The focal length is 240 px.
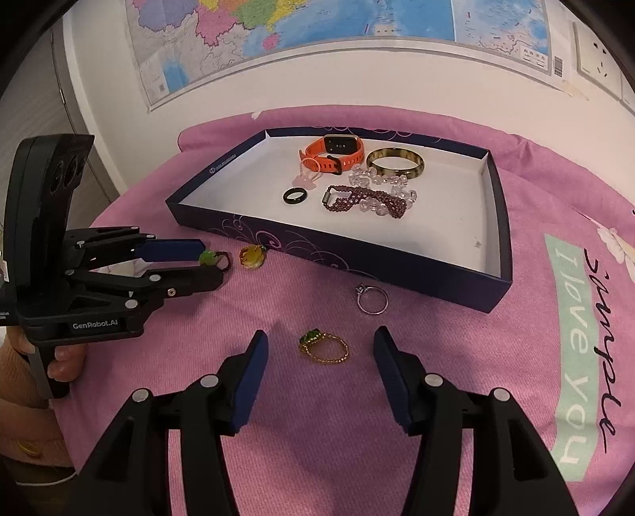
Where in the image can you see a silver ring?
(372, 298)

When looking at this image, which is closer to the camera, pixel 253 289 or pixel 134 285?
pixel 134 285

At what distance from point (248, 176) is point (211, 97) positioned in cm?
32.3

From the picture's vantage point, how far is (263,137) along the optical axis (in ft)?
1.00

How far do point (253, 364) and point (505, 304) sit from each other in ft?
0.49

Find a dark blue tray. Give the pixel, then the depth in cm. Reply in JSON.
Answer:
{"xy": [358, 253], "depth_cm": 13.7}

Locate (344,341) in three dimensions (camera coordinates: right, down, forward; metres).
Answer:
(0.014, 0.036, 0.128)

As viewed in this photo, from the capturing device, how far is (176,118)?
469mm

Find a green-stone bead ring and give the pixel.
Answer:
(213,258)

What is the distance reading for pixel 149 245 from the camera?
15.7cm

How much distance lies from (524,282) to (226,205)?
275 millimetres

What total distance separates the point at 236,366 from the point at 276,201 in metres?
0.17

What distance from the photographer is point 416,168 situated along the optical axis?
0.679 ft

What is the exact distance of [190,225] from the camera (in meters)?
0.22

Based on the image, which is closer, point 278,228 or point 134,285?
point 134,285

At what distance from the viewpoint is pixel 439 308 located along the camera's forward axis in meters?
0.13

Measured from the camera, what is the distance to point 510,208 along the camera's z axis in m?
0.17

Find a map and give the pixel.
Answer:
[317, 31]

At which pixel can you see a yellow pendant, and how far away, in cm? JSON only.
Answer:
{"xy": [252, 255], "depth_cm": 17.0}

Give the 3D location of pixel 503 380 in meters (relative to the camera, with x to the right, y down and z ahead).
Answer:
(0.098, 0.056, 0.093)

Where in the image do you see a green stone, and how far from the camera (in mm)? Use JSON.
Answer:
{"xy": [325, 345], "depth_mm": 127}

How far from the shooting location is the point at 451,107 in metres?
0.23

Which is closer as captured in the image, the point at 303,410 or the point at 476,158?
the point at 303,410
